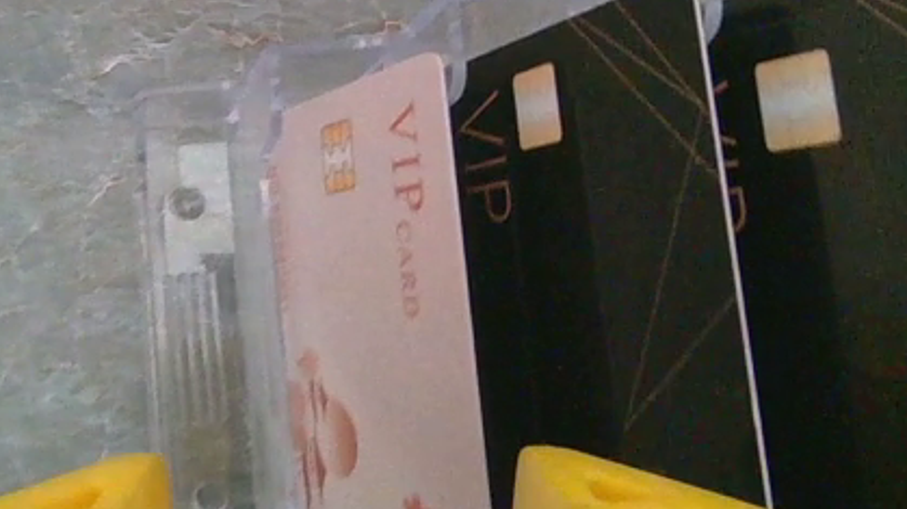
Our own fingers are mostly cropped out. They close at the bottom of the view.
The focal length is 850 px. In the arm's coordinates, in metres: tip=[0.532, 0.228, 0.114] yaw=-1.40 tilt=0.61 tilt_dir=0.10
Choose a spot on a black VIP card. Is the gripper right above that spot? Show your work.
Black VIP card: pixel (585, 159)
Where the gripper would land: (327, 427)
Gap right in the picture ≈ 0.032 m
Gap up in the picture ≈ 0.038 m
Picture right, in the arm's axes = (cos(yaw), sin(yaw)) = (cos(-1.40), sin(-1.40)) = (0.170, -0.985)
Picture up, in the arm's axes = (-sin(yaw), cos(yaw)) = (0.985, 0.170)
Move = gap right × picture right + gap up × picture up = 0.032 × (0.170, -0.985) + 0.038 × (0.985, 0.170) = (0.043, -0.025) m
New position = tip + move = (0.532, 0.228) + (0.043, -0.025) = (0.575, 0.203) m
Length of the move = √(0.043² + (-0.025)²) = 0.050 m
Lined up (within 0.02 m)? 0.050 ≥ 0.02, so no
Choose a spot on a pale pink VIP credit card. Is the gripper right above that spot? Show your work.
Pale pink VIP credit card: pixel (369, 245)
Where the gripper would land: (327, 427)
Gap right in the picture ≈ 0.006 m
Gap up in the picture ≈ 0.028 m
Picture right, in the arm's axes = (cos(yaw), sin(yaw)) = (cos(-1.40), sin(-1.40)) = (0.170, -0.985)
Picture up, in the arm's axes = (-sin(yaw), cos(yaw)) = (0.985, 0.170)
Move = gap right × picture right + gap up × picture up = 0.006 × (0.170, -0.985) + 0.028 × (0.985, 0.170) = (0.029, -0.001) m
New position = tip + move = (0.532, 0.228) + (0.029, -0.001) = (0.561, 0.227) m
Length of the move = √(0.029² + (-0.001)²) = 0.029 m
Lined up (within 0.02 m)? 0.029 ≥ 0.02, so no
